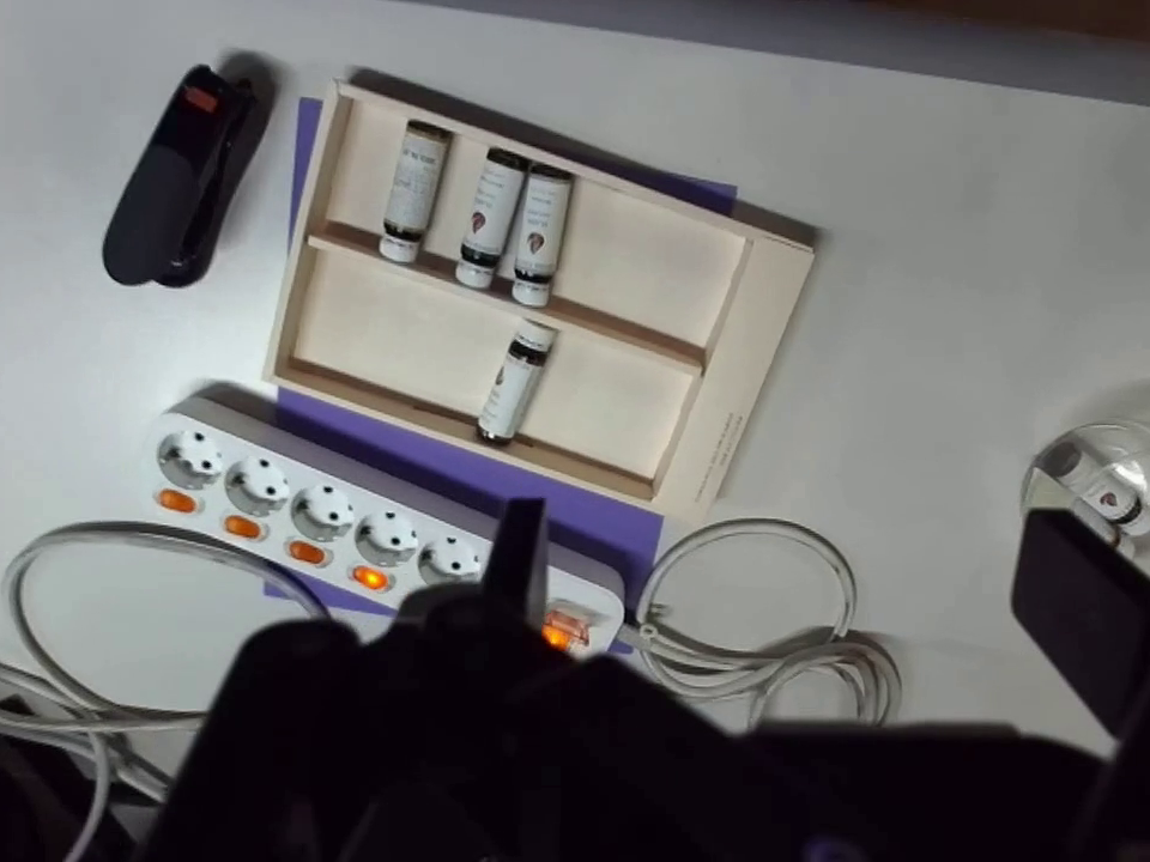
> How wide is the stapler where the fingers would close on it (cm)? Format: JSON
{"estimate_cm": 5.5}
> Is the stapler or is the power strip the farther one from the camera? Format: JSON
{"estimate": "power strip"}
> Work out how long the stapler is. Measure in cm. Format: JSON
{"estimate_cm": 12.7}
> How distant is the stapler at pixel column 164, row 192 from the tray at pixel column 751, row 334 (cm)? Format: JSON
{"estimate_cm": 34.0}
> camera to the tray distance pls
Measure in cm. Format: JSON
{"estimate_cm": 52.0}
